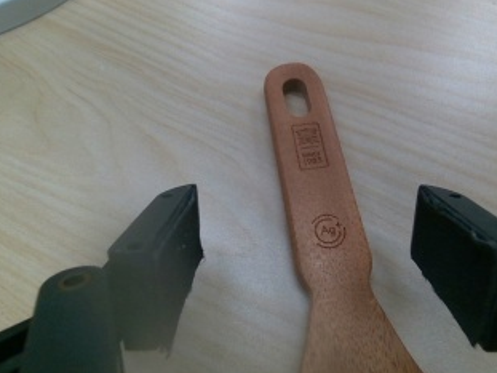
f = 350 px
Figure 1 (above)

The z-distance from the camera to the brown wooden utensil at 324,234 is 112 mm.
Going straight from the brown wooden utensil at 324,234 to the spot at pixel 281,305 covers 27 mm.
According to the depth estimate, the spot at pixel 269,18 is 173 mm from the camera.
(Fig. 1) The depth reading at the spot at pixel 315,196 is 118 mm.
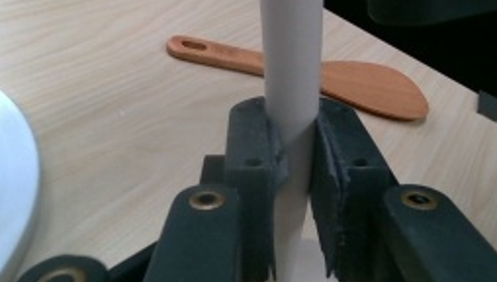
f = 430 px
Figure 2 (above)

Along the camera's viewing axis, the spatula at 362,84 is 355 mm out.
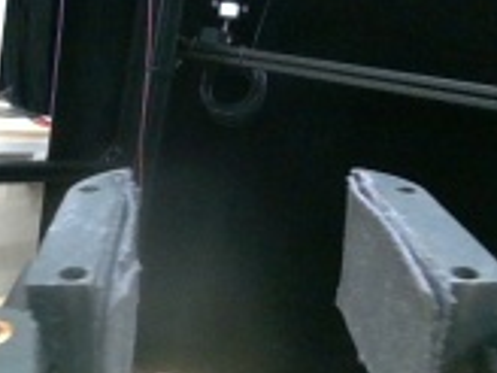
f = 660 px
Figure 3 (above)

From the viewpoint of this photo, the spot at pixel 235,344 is 1467 mm away.
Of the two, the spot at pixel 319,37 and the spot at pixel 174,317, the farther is the spot at pixel 174,317.
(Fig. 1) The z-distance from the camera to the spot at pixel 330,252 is 110 mm.
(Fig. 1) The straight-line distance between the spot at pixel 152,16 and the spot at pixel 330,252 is 147 mm.
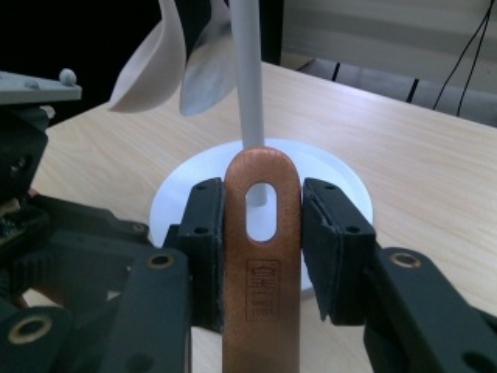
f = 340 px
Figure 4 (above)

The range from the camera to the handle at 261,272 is 90 mm.
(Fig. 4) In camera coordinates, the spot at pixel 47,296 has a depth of 138 mm.
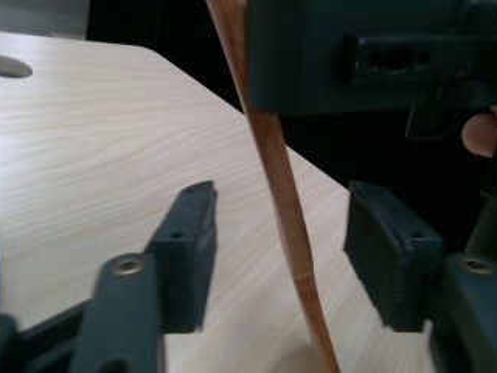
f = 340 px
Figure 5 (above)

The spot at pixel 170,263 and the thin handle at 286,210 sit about 34 mm from each other.
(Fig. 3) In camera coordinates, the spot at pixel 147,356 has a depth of 1605 mm.
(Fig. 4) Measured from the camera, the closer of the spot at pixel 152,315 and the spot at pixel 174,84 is the spot at pixel 152,315.
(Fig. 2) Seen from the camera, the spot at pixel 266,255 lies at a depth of 76 mm.
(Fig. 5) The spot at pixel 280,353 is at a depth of 202 mm.
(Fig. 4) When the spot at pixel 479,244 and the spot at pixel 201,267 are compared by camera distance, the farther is the spot at pixel 479,244.
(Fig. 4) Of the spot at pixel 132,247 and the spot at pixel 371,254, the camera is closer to the spot at pixel 371,254.
